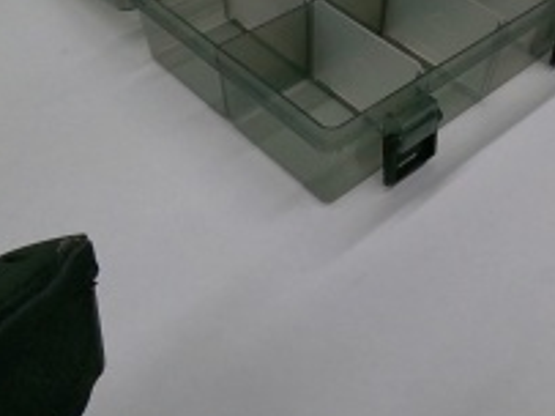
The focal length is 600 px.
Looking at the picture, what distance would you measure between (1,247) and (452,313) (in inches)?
6.49

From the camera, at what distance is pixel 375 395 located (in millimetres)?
183

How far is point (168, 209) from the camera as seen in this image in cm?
23.7

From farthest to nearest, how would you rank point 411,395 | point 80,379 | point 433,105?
point 433,105 → point 411,395 → point 80,379

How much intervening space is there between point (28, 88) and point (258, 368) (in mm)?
177

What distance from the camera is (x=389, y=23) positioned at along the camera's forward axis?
0.289m

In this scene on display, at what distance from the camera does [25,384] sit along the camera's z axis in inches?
3.01

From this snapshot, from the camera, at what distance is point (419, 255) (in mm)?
216

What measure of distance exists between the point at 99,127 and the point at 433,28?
0.504 feet

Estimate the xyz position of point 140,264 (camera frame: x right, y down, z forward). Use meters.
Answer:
(-0.048, 0.021, 0.221)

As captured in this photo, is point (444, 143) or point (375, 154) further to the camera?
point (444, 143)

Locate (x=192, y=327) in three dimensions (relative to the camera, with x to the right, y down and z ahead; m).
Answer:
(-0.028, 0.040, 0.203)

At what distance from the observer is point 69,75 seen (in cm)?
29.3

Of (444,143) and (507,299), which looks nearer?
(507,299)

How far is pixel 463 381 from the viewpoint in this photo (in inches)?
7.23

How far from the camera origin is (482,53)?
0.233 m

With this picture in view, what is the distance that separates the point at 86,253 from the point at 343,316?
4.91 inches
